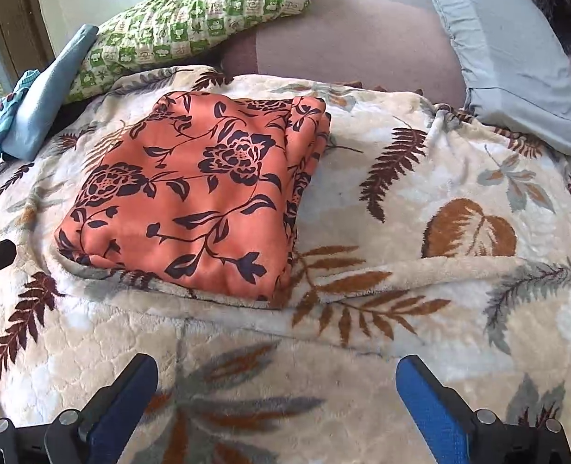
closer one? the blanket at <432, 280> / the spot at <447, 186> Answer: the blanket at <432, 280>
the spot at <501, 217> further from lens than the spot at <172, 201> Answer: yes
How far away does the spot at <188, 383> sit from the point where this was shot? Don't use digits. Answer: eighteen centimetres
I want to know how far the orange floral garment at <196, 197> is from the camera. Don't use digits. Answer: twenty-three centimetres
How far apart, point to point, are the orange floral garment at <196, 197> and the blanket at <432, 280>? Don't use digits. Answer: twenty-two centimetres
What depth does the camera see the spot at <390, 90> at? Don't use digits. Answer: fifty-three centimetres
